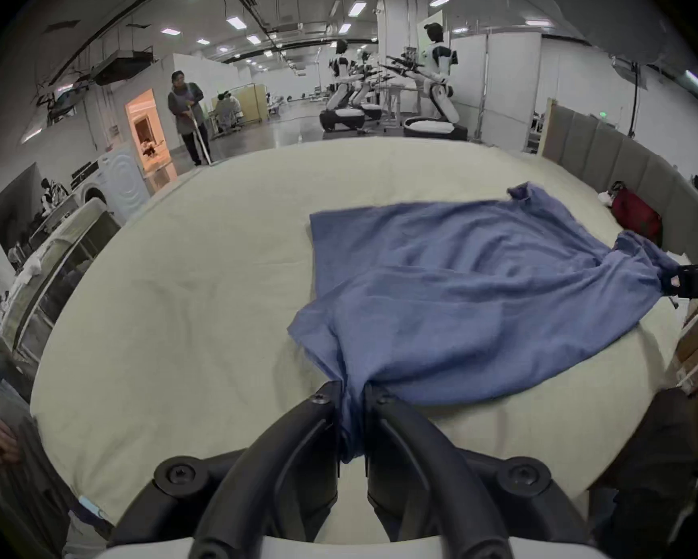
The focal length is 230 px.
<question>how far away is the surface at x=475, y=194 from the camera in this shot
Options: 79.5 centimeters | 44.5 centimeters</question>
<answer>44.5 centimeters</answer>
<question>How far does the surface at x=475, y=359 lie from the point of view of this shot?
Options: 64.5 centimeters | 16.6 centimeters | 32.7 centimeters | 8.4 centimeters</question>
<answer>16.6 centimeters</answer>
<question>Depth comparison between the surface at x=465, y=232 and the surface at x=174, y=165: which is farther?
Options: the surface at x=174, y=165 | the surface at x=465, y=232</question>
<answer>the surface at x=174, y=165</answer>
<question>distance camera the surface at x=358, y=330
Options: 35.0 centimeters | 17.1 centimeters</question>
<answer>17.1 centimeters</answer>
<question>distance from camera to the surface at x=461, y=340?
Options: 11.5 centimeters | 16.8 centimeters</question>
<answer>16.8 centimeters</answer>
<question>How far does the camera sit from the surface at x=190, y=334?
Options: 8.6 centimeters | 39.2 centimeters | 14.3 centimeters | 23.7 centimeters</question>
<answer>23.7 centimeters</answer>
